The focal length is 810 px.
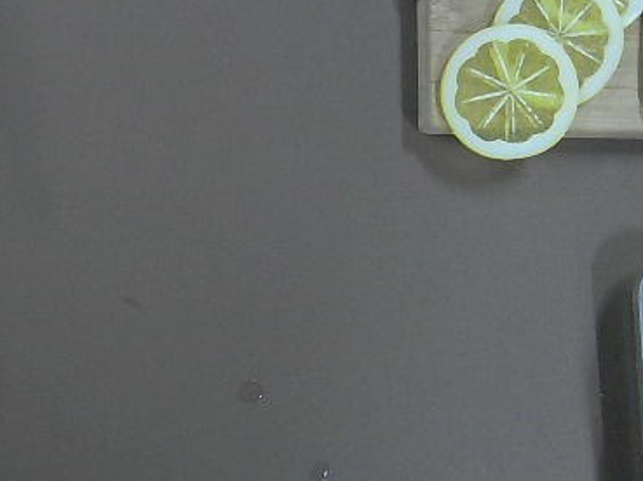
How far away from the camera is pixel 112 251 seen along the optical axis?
339 millimetres

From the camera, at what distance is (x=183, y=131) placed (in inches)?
13.59

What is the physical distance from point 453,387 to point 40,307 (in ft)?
0.60

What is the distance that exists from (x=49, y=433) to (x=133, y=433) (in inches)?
1.34

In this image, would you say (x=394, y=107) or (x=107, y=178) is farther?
(x=394, y=107)

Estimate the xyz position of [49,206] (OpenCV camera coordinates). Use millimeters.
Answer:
(-114, -14, 335)

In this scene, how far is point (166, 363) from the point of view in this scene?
0.34 metres

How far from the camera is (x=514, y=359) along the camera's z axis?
37.0cm

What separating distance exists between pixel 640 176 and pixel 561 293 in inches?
2.62

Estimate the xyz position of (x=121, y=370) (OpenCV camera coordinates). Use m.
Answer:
(-0.084, 0.055, 0.339)

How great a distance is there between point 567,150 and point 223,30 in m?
0.17

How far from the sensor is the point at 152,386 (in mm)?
341

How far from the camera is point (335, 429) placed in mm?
355

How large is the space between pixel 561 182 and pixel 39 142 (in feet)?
0.76

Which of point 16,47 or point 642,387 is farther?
point 642,387

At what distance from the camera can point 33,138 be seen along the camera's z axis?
1.096 feet

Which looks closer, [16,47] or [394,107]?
[16,47]

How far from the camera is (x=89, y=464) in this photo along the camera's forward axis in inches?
13.24

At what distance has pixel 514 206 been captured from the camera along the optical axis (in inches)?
14.60

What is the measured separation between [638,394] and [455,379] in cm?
7.9

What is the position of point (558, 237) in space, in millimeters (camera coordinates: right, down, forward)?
(108, -1, 374)
